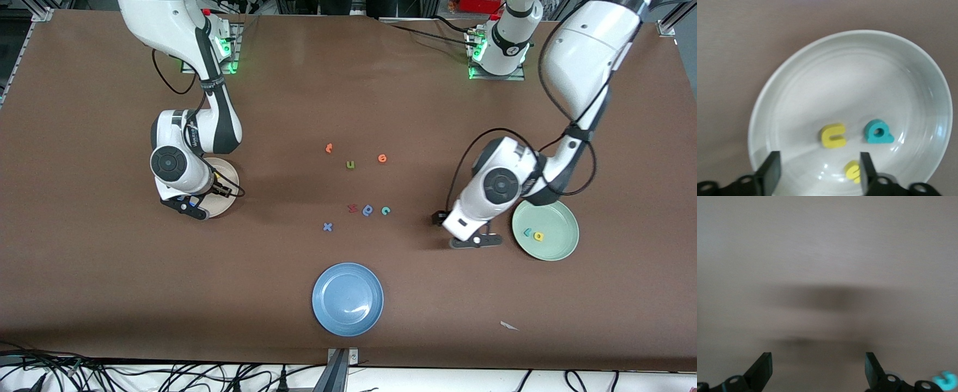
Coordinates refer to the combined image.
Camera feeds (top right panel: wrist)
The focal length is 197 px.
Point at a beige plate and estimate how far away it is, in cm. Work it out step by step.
Position in the image: (772, 99)
Endpoints: (749, 157), (946, 83)
Size in the image = √((946 − 749)² + (157 − 83)²) = 210 px
Real size ≈ 19.4 cm
Distance from the camera = focal length × real size / size in the image = 197 × 19.4 / 210 = 18.2 cm
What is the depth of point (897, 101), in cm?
20.8
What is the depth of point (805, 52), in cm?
16.5
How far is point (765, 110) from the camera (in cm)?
17.1
